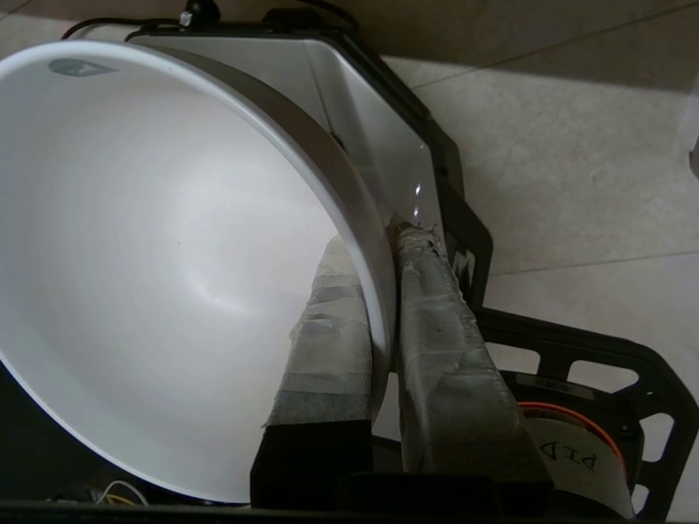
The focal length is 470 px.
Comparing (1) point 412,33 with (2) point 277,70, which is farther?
(1) point 412,33

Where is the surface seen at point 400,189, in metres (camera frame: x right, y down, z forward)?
(0.057, -0.080, 0.525)

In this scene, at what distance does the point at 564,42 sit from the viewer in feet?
2.01

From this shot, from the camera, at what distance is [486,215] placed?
773mm

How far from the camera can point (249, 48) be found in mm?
497

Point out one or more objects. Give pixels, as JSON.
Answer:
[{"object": "dish", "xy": [127, 255]}]

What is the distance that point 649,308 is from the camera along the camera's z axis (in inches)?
30.28

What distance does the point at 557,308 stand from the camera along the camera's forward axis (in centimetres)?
82.0

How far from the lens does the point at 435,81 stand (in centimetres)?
68.8

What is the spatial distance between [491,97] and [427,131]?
226 mm

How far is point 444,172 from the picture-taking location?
1.744ft

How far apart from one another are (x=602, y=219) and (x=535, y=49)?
274 mm

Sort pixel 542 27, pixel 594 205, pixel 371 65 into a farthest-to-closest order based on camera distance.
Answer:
1. pixel 594 205
2. pixel 542 27
3. pixel 371 65

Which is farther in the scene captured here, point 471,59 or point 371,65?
point 471,59

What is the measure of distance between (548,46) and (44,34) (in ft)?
2.82

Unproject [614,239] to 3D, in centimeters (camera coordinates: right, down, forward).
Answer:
(41.0, -3.4, 72.9)

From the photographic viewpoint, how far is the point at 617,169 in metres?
0.68

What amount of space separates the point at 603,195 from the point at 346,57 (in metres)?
0.46
